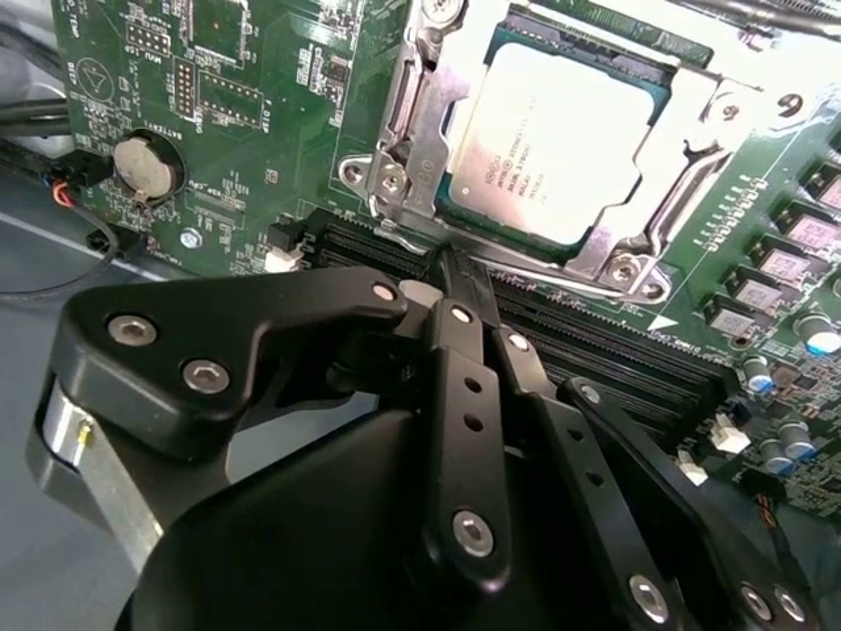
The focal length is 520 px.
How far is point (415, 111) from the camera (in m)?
0.134
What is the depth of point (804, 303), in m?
0.144
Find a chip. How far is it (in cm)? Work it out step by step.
Location: (560, 138)
Endpoints: (471, 116), (636, 180)
Size in pixels = sqrt((636 - 471)^2 + (180 - 116)^2) = 177 px
Actual size: about 4.4 cm
Depth = focal length * actual size / size in pixels = 520 * 4.4 / 177 = 12.9 cm
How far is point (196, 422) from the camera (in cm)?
6.7
